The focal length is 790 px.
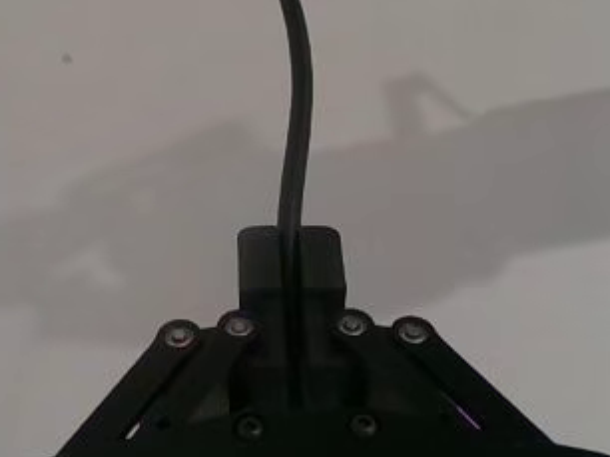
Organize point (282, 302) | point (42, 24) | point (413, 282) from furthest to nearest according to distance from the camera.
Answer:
1. point (42, 24)
2. point (413, 282)
3. point (282, 302)

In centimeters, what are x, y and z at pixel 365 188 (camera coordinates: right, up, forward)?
(2.3, 1.6, 30.7)

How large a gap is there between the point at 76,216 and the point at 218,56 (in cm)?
10.5

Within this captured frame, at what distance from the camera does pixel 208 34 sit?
0.38 m

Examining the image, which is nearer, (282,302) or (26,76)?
(282,302)

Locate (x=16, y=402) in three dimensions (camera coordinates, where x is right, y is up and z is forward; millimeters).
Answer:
(-107, -64, 288)

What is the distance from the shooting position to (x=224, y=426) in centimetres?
11.9

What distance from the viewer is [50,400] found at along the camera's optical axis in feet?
0.94

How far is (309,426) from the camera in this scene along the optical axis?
0.393ft

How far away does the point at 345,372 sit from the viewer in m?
0.15

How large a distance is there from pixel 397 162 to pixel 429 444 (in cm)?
20.3

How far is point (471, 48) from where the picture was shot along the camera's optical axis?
34.2 centimetres

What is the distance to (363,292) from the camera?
283 mm

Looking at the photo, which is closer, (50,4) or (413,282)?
(413,282)

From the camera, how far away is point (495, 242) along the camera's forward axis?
0.28m

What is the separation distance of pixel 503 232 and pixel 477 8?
123 millimetres

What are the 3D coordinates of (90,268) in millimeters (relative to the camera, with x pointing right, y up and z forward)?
(-85, -16, 310)

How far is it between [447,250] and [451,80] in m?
0.08

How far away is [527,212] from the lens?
11.40 inches

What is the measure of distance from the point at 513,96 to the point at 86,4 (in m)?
0.23

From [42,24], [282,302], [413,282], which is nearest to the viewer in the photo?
[282,302]

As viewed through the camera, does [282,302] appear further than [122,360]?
No

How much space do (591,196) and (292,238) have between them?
6.33 inches
